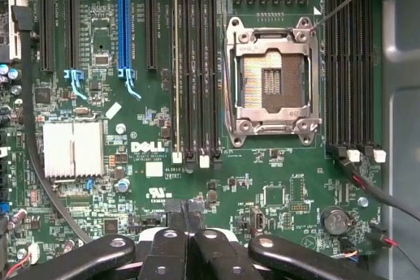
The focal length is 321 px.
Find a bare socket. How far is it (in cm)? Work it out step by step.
Pixel: (271, 80)
Opposite edges: (270, 28), (273, 133)
Apparent span = sqrt((273 - 270)^2 + (133 - 28)^2) = 105 px
Physical span ≈ 8.5 cm
Depth = focal length * physical span / apparent span = 321 * 8.5 / 105 = 26.0 cm
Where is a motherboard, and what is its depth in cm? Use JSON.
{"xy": [150, 74], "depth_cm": 25.8}
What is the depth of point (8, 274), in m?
0.252
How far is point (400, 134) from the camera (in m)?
0.245
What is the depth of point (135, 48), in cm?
25.8
